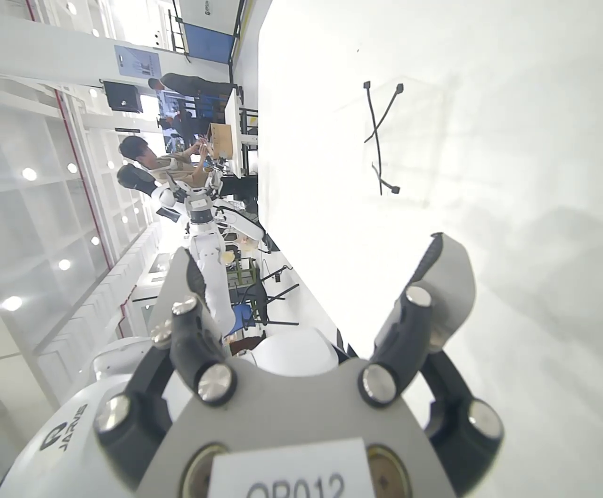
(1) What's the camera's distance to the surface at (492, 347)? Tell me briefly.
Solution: Close to 13.3 cm.
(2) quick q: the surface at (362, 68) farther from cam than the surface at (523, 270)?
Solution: yes
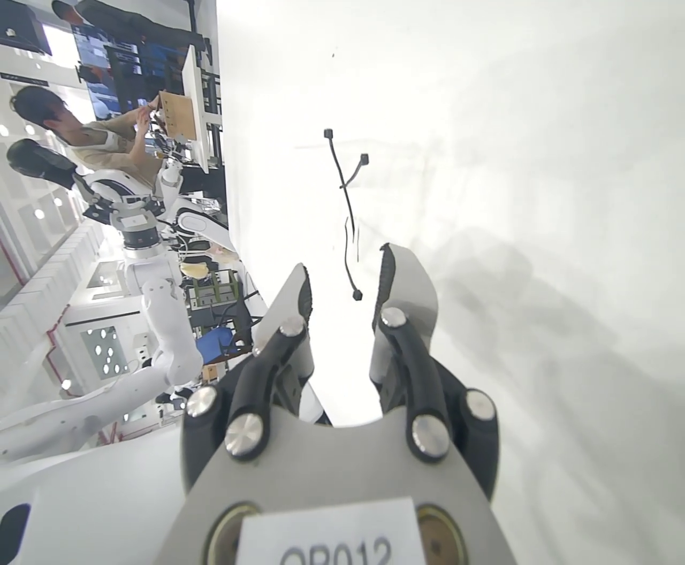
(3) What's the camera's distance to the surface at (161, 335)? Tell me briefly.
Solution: Close to 61.4 cm.
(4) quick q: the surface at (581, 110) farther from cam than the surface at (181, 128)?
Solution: no
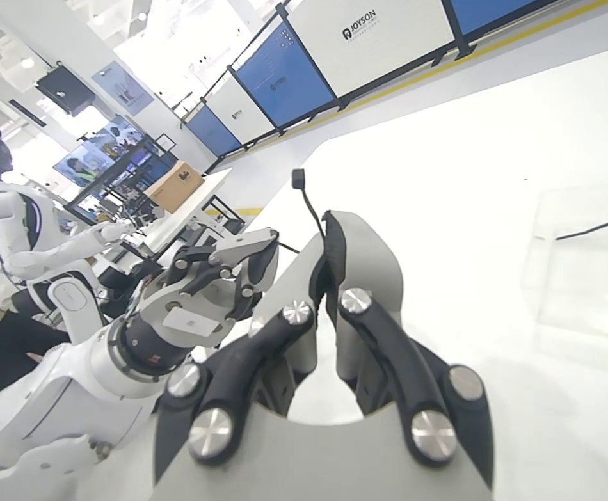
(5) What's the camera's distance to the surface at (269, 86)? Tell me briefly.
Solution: Close to 307.9 cm.
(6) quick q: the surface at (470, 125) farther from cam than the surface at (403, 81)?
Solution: no
